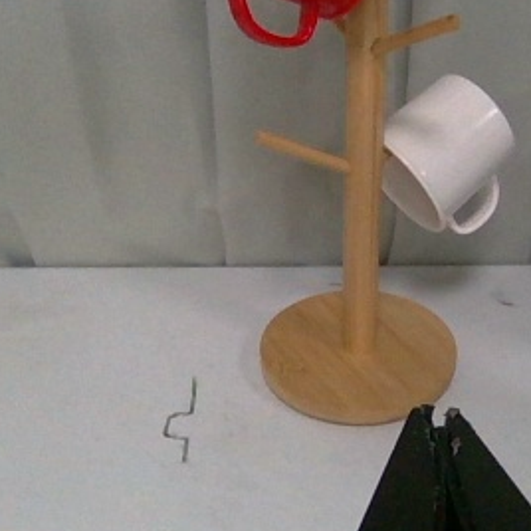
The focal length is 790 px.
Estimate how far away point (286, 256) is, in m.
0.609
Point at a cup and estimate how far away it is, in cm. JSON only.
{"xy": [448, 141], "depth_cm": 44.2}
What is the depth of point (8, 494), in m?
0.421
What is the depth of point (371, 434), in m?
0.463
